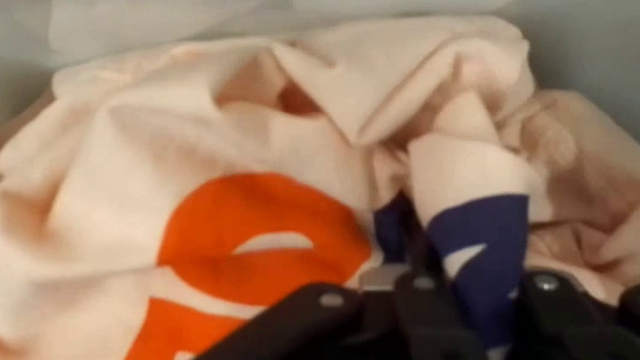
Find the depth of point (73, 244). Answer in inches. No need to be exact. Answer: Point (73, 244) sits about 7 in away.
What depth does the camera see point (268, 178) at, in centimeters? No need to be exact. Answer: 16 cm.
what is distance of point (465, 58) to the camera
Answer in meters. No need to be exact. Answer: About 0.16 m from the camera.
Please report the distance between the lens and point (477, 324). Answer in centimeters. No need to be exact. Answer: 12 cm, roughly.
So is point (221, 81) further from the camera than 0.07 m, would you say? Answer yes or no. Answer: yes
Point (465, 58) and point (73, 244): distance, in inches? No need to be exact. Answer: Close to 4 in.
